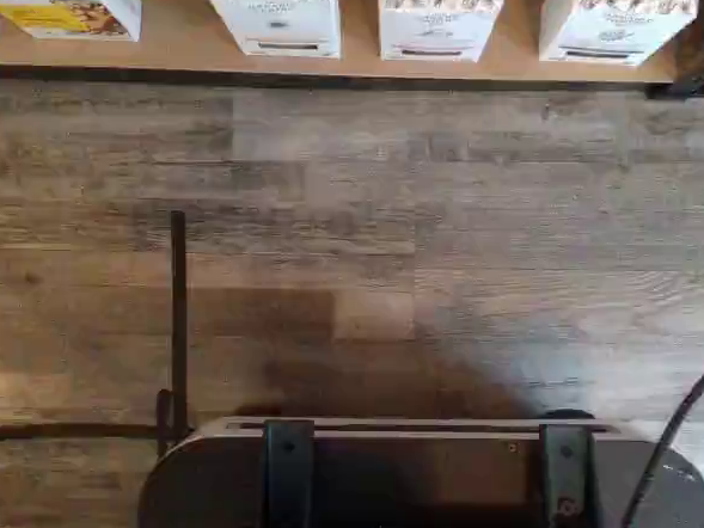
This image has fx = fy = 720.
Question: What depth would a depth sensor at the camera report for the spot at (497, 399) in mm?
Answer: 953 mm.

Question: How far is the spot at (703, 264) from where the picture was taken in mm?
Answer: 947 mm.

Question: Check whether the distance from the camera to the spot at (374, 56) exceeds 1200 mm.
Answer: No.

